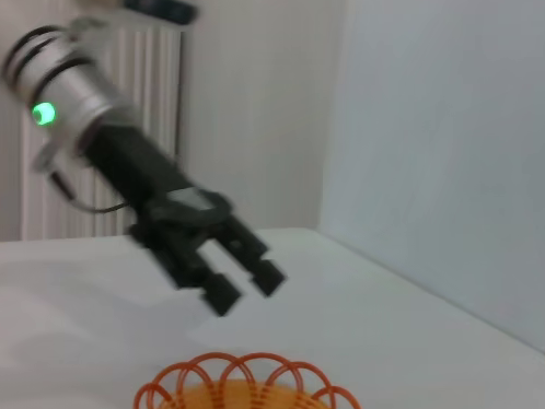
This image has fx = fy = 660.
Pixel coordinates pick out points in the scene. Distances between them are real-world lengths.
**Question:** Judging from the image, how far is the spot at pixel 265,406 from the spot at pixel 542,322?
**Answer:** 283 millimetres.

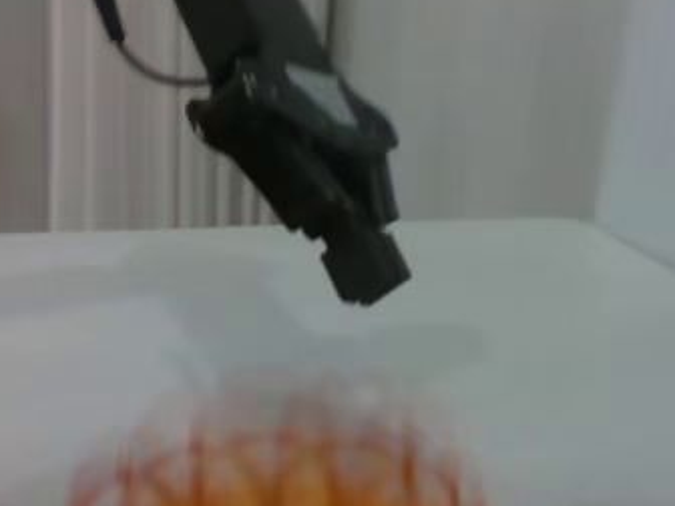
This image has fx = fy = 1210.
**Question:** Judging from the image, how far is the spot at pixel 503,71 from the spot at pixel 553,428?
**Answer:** 858 millimetres.

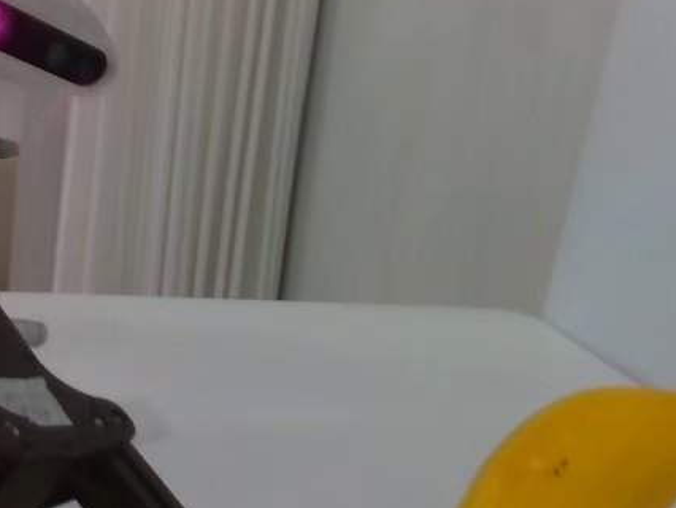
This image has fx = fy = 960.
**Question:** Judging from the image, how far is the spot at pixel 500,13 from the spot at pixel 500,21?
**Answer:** 10 millimetres.

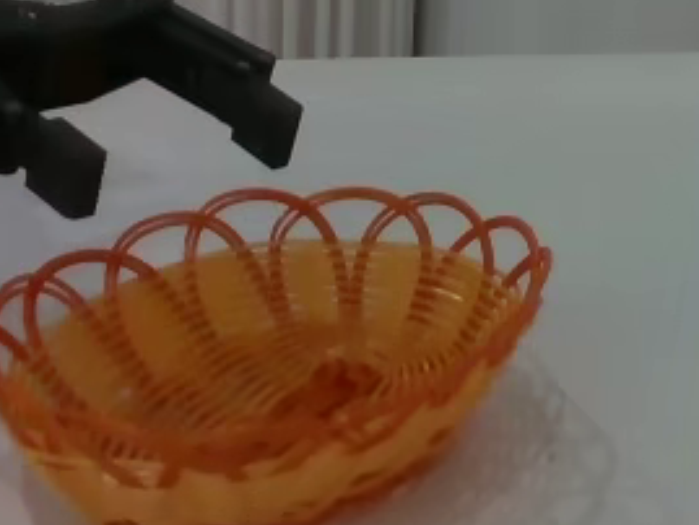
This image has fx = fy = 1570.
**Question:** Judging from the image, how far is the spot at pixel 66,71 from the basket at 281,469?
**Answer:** 132 millimetres.

